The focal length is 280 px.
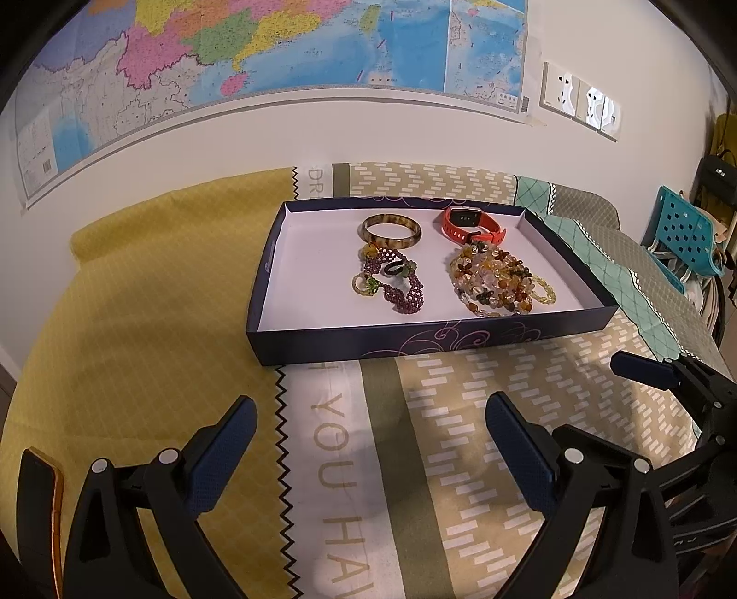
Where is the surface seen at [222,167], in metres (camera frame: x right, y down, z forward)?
(-0.201, -0.207, 0.309)

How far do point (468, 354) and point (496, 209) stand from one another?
0.218m

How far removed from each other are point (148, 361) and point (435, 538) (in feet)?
0.716

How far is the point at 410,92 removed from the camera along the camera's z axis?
0.285m

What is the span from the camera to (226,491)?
0.368 ft

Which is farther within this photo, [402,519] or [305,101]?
[305,101]

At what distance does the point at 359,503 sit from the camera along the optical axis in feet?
0.380

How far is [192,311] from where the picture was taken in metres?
0.200

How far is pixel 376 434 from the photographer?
5.63 inches

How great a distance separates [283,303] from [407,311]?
9.3cm

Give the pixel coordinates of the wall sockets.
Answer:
(583,99)

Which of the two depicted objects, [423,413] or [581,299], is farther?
[581,299]

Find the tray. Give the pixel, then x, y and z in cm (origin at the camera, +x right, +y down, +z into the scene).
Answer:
(415,343), at (2.8, 1.6, 17.1)

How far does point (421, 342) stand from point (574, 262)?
0.207 m

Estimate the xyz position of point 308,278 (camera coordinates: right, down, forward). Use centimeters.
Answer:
(-5.0, -3.3, 22.9)

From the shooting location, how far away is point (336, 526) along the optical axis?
10.7cm

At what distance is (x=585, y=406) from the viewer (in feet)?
0.490

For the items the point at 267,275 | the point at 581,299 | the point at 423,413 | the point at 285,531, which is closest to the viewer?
the point at 285,531

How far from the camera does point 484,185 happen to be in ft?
1.229
